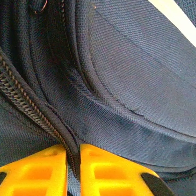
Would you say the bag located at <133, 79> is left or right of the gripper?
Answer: Right
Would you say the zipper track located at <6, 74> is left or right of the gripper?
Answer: Left
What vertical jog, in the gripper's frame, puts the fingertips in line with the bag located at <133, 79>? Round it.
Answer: Up 3 centimetres
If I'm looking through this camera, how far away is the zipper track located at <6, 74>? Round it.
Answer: About 7 centimetres
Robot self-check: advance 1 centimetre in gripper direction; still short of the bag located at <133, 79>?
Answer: Yes
